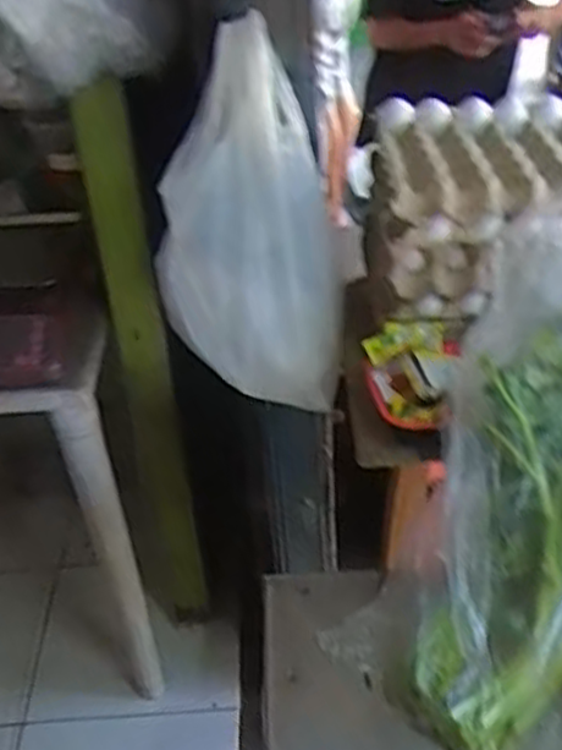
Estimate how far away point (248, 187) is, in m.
0.984
